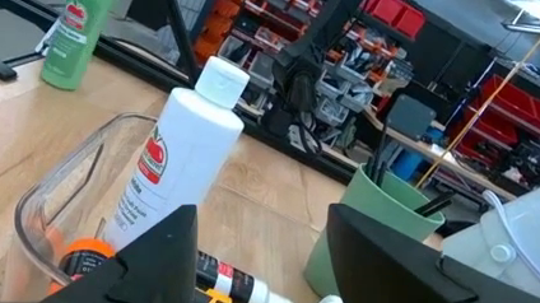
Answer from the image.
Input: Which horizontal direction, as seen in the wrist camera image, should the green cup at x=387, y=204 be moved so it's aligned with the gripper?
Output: Left.
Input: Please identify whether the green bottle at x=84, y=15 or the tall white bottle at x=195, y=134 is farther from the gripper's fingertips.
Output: The green bottle.
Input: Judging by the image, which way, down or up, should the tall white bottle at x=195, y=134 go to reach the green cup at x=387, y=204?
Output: Down.
